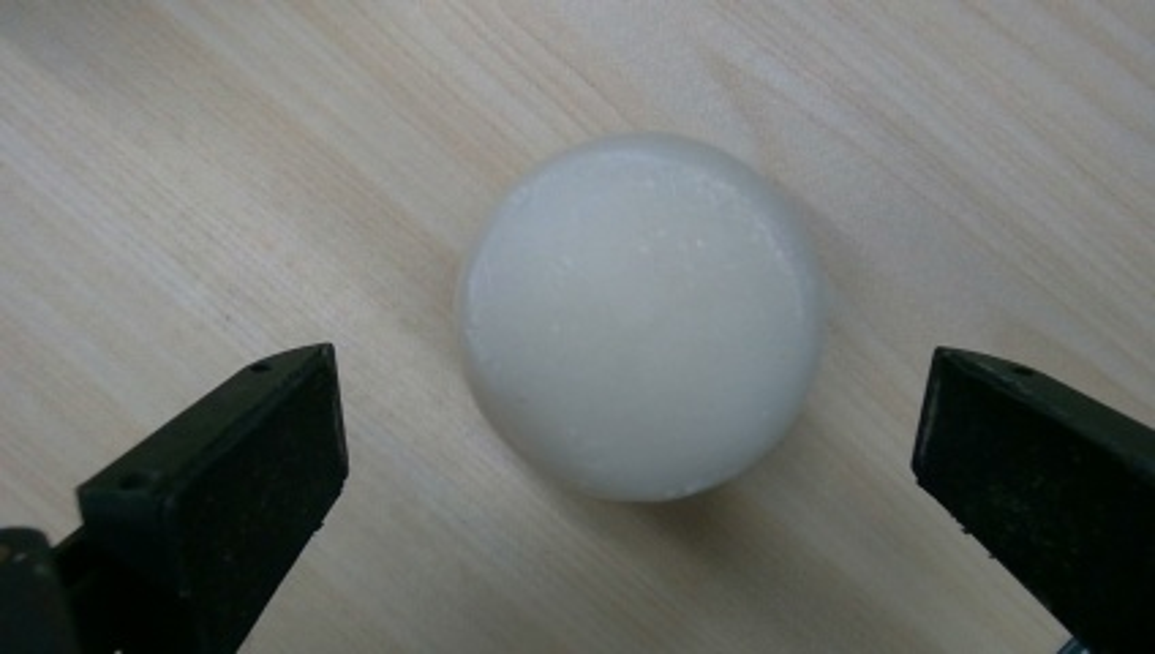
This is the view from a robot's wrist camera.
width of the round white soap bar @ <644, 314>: 5.8 centimeters
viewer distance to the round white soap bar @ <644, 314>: 9.3 centimeters
